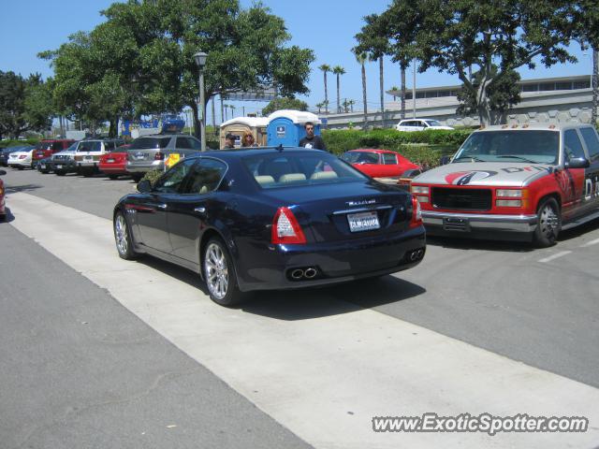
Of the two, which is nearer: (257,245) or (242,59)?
(257,245)

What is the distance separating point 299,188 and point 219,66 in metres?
22.7

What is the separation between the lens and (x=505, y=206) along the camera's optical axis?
8.72 m

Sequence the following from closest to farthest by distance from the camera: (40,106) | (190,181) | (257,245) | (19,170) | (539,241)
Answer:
(257,245), (190,181), (539,241), (19,170), (40,106)

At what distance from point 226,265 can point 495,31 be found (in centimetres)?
2027

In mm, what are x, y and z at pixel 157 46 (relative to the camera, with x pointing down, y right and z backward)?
(-7568, -6018, -27156)

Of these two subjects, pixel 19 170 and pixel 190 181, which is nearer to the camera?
pixel 190 181

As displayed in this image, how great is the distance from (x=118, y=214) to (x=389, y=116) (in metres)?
66.0

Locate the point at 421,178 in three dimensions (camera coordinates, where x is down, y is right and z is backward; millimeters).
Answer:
(-699, 1843, -9656)

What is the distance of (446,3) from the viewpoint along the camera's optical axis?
2367cm

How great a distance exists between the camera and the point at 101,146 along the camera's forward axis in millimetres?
28891

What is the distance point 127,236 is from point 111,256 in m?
0.76

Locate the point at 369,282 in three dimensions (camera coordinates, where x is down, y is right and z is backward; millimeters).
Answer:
(660, 787, -7219)

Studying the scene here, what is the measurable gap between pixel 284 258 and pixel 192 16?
25.4 m

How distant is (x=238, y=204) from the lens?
19.5 feet

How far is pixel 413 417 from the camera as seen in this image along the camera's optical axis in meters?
3.83

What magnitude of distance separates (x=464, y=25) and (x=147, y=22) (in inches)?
551

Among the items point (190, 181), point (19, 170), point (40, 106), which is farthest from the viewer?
point (40, 106)

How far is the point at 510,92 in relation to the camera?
200 ft

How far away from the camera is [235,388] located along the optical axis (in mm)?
4289

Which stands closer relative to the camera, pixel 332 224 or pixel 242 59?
pixel 332 224

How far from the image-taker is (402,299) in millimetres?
6492

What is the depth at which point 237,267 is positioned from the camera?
582cm
